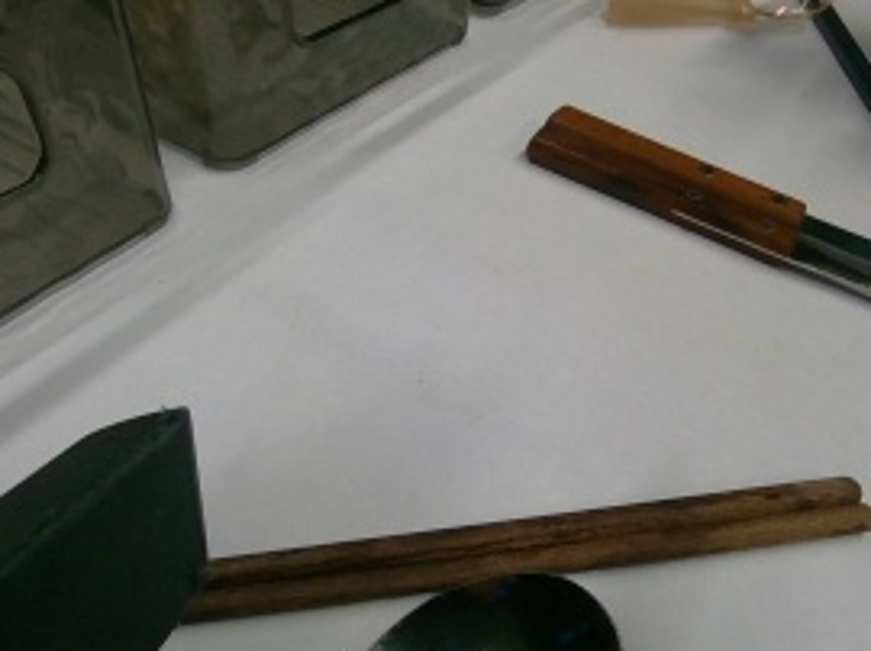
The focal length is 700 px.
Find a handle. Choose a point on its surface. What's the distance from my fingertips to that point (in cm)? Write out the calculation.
Where the fingertips would meet: at (540, 433), depth: about 11.4 cm
Handle: at (740, 214), depth: about 23.5 cm
Ahead = object depth - fingertip depth = 23.5 - 11.4 = 12.1 cm
Right of the fingertips: about 7.7 cm
Down from the fingertips: about -6.6 cm
Straight-line distance = sqrt(ahead^2 + right^2 + down^2) = sqrt(12.1^2 + 7.7^2 + (-6.6)^2) = 15.8 cm
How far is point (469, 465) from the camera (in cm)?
17.0
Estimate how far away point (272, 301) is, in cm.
19.8
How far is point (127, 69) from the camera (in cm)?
17.6
